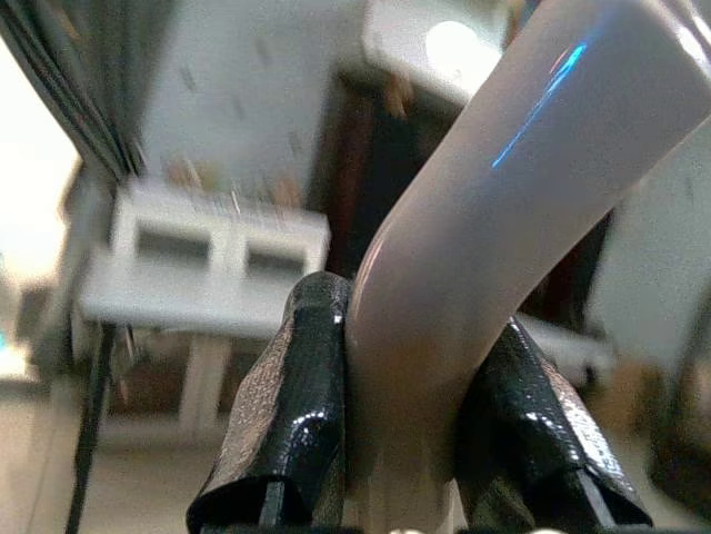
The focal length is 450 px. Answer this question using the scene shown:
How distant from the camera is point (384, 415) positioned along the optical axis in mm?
67

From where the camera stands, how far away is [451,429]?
0.225 feet

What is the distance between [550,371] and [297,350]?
1.38 inches

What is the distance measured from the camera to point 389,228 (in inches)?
2.55

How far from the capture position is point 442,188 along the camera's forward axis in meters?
0.060

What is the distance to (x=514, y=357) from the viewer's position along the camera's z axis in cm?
6.2

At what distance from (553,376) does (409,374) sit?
0.019 m

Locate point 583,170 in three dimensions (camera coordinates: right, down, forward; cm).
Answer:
(2.9, -1.2, 5.8)

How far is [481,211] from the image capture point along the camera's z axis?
5.7 cm

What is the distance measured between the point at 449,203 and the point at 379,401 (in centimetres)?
3.0

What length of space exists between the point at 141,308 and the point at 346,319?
0.918 m

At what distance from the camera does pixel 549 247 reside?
6.0cm

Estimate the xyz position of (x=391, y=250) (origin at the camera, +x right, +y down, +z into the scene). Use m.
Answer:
(0.005, -0.002, 0.062)

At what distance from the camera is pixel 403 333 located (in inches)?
2.42

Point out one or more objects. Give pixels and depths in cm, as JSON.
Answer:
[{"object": "curved grey handle", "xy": [488, 211], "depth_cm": 5.7}]
